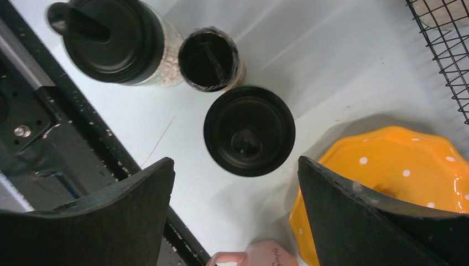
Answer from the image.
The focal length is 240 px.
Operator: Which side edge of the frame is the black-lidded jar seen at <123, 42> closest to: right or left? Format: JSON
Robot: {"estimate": "left"}
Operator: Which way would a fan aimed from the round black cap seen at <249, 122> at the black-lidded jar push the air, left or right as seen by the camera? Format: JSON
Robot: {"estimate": "left"}
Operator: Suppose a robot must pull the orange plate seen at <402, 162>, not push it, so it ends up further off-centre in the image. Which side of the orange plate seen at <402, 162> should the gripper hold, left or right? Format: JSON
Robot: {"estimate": "right"}
